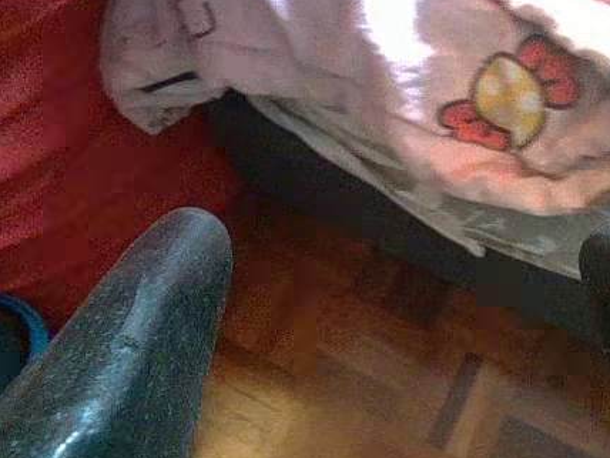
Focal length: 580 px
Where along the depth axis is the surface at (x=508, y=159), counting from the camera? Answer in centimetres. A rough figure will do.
About 40 cm.
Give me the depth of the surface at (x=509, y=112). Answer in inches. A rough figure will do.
Looks like 15 in.
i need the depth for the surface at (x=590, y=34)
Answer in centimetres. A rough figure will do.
The surface at (x=590, y=34) sits about 33 cm away.
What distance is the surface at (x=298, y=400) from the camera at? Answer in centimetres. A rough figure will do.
70 cm or so.
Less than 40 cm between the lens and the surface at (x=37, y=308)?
No.
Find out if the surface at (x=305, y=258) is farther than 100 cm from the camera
No.
